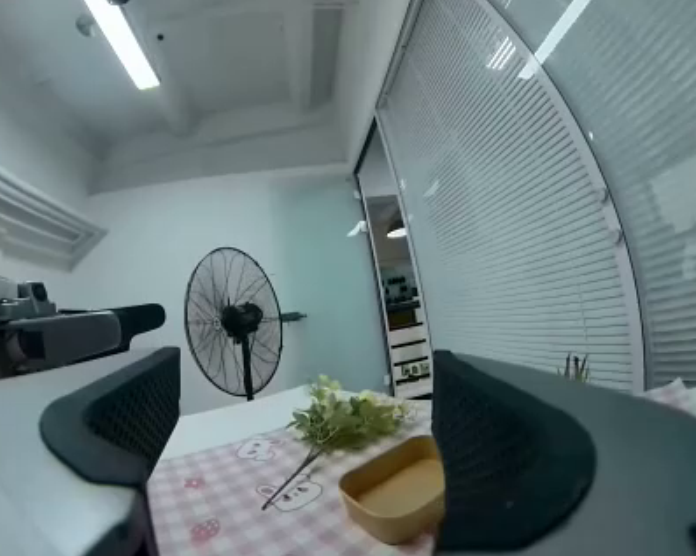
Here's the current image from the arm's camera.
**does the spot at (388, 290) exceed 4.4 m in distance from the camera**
No

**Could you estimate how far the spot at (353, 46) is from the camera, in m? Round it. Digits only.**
1.7

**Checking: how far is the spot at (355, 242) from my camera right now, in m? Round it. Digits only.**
2.5

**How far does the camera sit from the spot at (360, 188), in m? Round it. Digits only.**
2.6

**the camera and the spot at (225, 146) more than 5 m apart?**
No

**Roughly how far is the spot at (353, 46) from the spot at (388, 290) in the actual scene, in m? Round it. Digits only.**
2.2

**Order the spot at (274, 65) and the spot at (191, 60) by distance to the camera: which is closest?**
spot at (191, 60)

